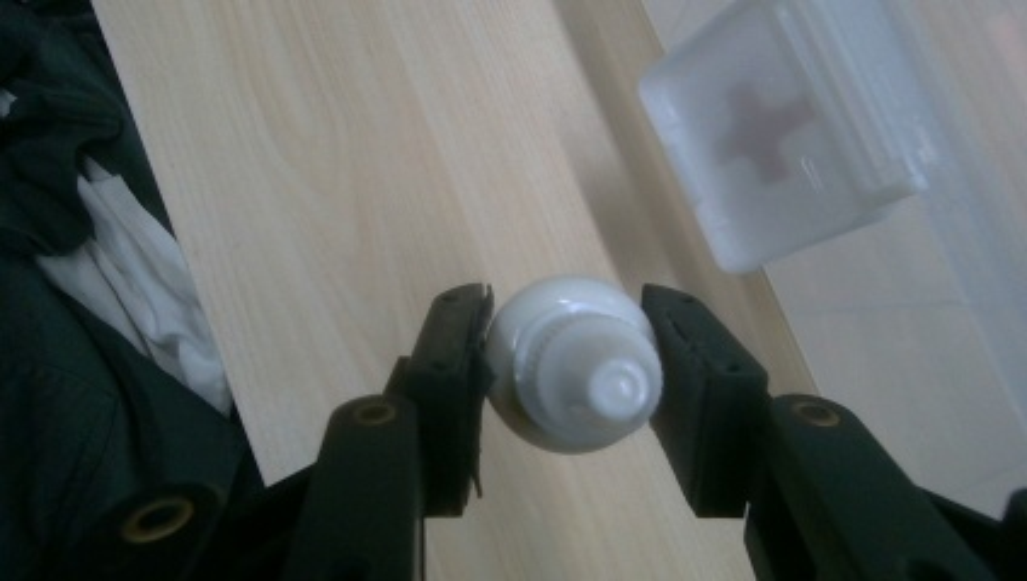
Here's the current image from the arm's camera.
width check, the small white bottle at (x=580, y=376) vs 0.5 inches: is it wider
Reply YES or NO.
YES

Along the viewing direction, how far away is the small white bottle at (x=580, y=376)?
About 74 millimetres

